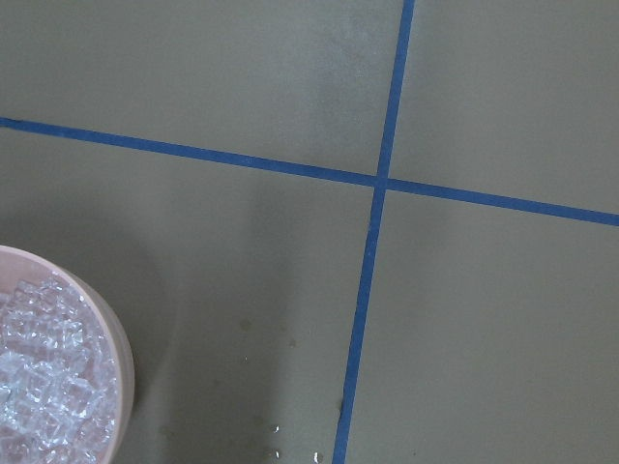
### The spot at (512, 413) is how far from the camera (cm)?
37.1cm

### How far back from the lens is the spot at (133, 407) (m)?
0.373m

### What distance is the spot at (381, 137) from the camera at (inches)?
15.8in

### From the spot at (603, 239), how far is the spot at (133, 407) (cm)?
42.7cm

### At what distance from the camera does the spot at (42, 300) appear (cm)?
34.8cm

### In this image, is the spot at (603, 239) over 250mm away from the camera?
yes

